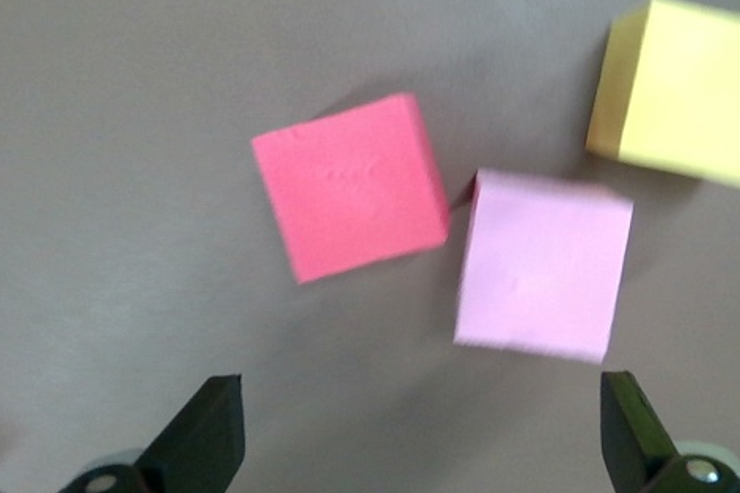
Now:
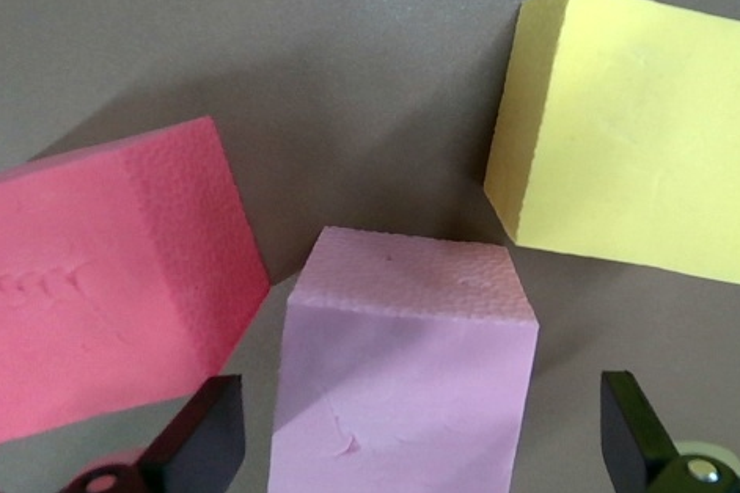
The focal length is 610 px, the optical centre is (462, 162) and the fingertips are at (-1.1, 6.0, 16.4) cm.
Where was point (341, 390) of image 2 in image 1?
[510, 247]
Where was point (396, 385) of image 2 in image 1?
[543, 245]
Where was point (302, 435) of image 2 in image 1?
[484, 278]
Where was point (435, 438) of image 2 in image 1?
[567, 279]
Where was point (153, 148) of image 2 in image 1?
[410, 100]
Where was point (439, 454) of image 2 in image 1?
[568, 290]
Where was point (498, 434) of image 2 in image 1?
[606, 275]
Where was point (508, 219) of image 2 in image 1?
[612, 141]
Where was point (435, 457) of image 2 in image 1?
[566, 292]
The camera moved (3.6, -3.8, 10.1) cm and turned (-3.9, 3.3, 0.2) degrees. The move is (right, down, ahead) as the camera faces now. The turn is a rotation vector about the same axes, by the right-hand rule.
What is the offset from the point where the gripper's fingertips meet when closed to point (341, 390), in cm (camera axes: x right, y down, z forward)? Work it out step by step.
Match in image 1: (510, 247)
Lens distortion: small
Corrected for the turn = (510, 247) rotated by (3.9, -3.3, -0.2) degrees = (475, 205)
Shift in y = 205 - 390 = -185 px
Pixels from centre = 205 - 162 = 43 px
Depth = (focal length * move down - pixels from centre * move ahead) / shift = (610 * (-3.8) - 43 * 10.1) / (-185) = (-2318 - 434.3) / (-185) = -2752.3 / (-185) = 14.9 cm
Right of the camera = (x - centre x) * depth / focal length = (341 - 462) * 14.9 / 610 = -3.0 cm
Down from the camera = (y - centre y) * depth / focal length = (390 - 162) * 14.9 / 610 = 5.6 cm
Offset = (right, down, depth) - fingertips = (-3.0, 5.6, 14.9) - (-1.1, 6.0, 16.4) = (-1.9, -0.4, -1.5) cm
Between the fingers? yes
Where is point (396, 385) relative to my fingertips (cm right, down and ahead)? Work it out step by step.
Match in image 1: (543, 245)
Lens distortion: small
Corrected for the turn = (543, 245) rotated by (3.9, -3.3, -0.2) degrees = (507, 202)
Shift in y = 202 - 385 = -183 px
Pixels from centre = 202 - 162 = 40 px
Depth = (focal length * move down - pixels from centre * move ahead) / shift = (610 * (-3.8) - 40 * 10.1) / (-183) = (-2318 - 404) / (-183) = -2722 / (-183) = 14.9 cm
Right of the camera = (x - centre x) * depth / focal length = (396 - 462) * 14.9 / 610 = -1.6 cm
Down from the camera = (y - centre y) * depth / focal length = (385 - 162) * 14.9 / 610 = 5.4 cm
Offset = (right, down, depth) - fingertips = (-1.6, 5.4, 14.9) - (-1.1, 6.0, 16.4) = (-0.5, -0.6, -1.5) cm
Between the fingers? yes
